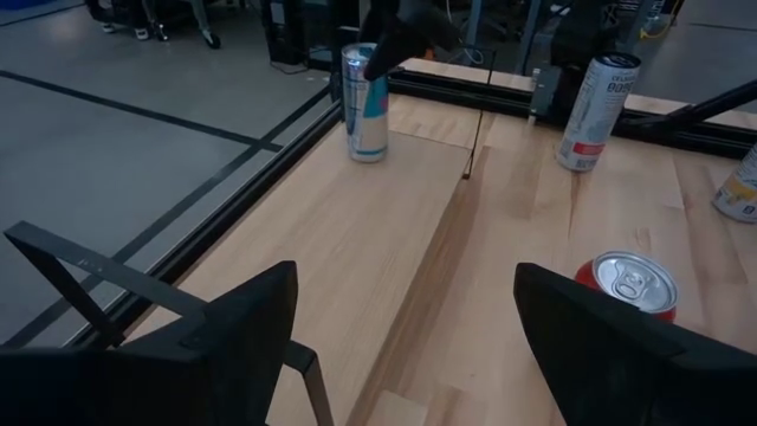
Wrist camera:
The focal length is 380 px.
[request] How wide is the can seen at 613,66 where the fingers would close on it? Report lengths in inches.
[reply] I'd estimate 2.2 in.
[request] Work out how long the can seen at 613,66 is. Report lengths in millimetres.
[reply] I'd put the can seen at 613,66 at 161 mm.
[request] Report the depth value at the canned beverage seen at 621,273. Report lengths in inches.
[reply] Estimated at 10.6 in.
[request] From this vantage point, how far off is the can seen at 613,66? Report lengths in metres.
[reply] Somewhere near 0.465 m.
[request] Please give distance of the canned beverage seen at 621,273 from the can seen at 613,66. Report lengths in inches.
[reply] 12.6 in or so.
